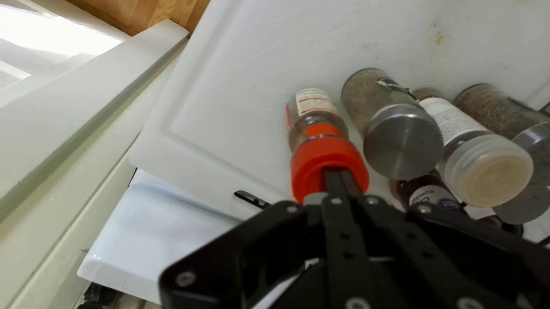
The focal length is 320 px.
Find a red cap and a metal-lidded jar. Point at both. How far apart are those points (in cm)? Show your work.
Red cap: at (328, 149), depth ≈ 16.8 cm
Metal-lidded jar: at (392, 125), depth ≈ 17.7 cm
Difference across the image ≈ 4.0 cm
Depth difference = 17.7 − 16.8 = 0.9 cm
Straight-line distance = √(difference across the image² + depth difference²) = √(4.0² + 0.9²) = 4.1 cm
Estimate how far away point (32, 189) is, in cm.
36.5
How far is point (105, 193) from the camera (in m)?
0.42
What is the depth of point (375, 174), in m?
0.31
